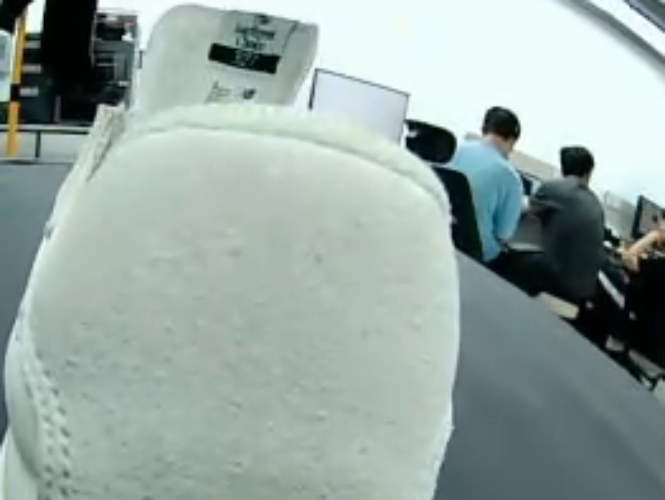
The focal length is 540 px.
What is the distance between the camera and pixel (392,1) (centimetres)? Approximately 322.4 cm
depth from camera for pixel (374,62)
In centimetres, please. Approximately 328.2 cm
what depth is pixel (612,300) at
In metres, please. Approximately 3.059 m
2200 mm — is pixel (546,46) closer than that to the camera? No
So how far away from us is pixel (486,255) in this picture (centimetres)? Approximately 235.8 cm
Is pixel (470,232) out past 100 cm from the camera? Yes
